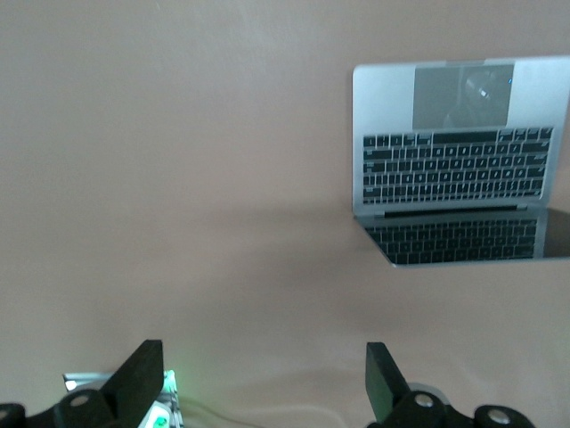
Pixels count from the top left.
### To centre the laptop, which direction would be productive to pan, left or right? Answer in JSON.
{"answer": "right"}

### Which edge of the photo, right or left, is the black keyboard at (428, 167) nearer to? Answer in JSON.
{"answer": "right"}

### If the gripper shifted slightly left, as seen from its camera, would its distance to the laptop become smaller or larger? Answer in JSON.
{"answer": "larger"}

